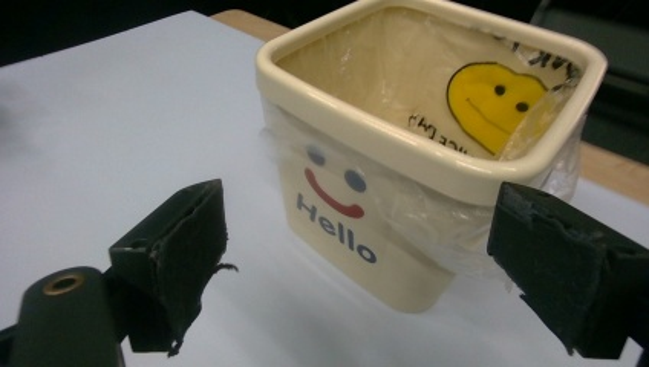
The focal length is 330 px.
Question: Has point (215, 101) got more than 8 inches of space between it and the camera?
Answer: Yes.

Question: How far is point (279, 107) from where the picture was taken (inches)? Leave out the unit.
Answer: 7.1

Question: what is distance of point (267, 292) to the camera
(Unit: inches) Leave out the unit.
Answer: 9.5

Question: the depth at point (570, 187) (inches)? Leave out the unit.
Answer: 7.0

Question: Depth reading at point (574, 198) (inches)? Leave out the unit.
Answer: 12.4

Question: Which of the two, point (427, 211) or point (22, 38), is further from the camera?
Answer: point (22, 38)

Question: Let me check the distance from point (570, 187) to point (215, 101). (Unit: inches) Leave out the unit.
Answer: 14.4

Question: Distance from point (574, 198) to point (279, 107) (inches)? Leave out the unit.
Answer: 11.8

